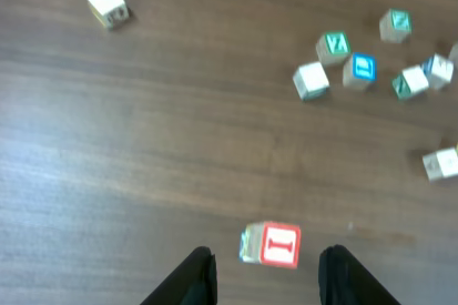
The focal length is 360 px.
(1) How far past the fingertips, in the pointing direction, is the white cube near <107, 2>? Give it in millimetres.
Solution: Looks like 351 mm.
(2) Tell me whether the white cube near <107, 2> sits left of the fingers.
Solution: Yes.
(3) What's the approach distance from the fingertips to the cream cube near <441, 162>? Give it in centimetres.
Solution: 30.4 cm ahead.
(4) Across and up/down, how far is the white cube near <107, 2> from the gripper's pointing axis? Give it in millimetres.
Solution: It's 185 mm left and 32 mm up in the gripper's frame.
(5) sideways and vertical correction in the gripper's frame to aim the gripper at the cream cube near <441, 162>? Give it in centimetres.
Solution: The alignment correction needed for the cream cube near <441, 162> in the gripper's own frame is 20.2 cm right and 14.4 cm down.
